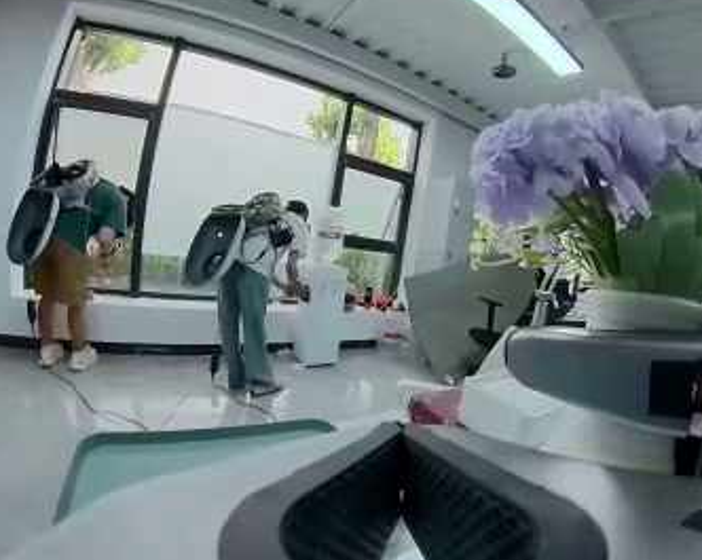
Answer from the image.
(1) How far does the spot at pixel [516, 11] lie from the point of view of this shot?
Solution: 50.3 in
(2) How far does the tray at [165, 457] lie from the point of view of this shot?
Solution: 13.6 in
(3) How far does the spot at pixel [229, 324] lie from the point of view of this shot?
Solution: 74.6 in
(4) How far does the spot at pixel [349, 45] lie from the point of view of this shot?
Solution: 97.3 in
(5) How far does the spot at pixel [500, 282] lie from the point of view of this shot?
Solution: 112.6 in
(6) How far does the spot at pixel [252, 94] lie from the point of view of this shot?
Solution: 101.9 in
